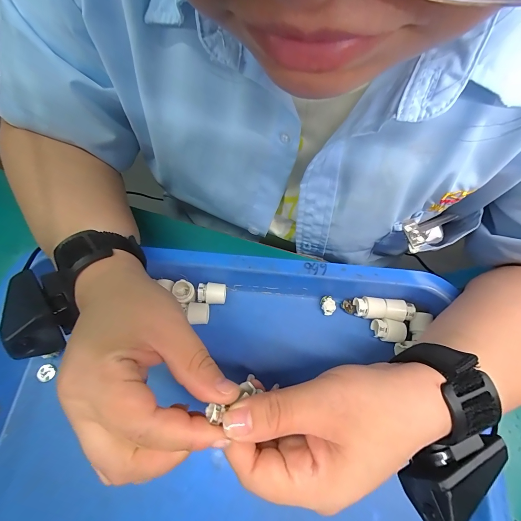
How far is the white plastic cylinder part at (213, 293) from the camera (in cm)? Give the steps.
Edge pixels: (197, 293), (226, 293)
Real span ≈ 3.0 cm
Apparent span = 226 - 197 = 29 px
Focal length ≈ 280 px
Depth = focal length * real span / apparent span = 280 * 3.0 / 29 = 29.0 cm
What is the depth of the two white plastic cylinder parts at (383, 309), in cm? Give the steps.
Edge pixels: (352, 305), (416, 311)
Real span ≈ 6.3 cm
Apparent span = sqrt((416 - 352)^2 + (311 - 305)^2) = 64 px
Depth = focal length * real span / apparent span = 280 * 6.3 / 64 = 27.6 cm
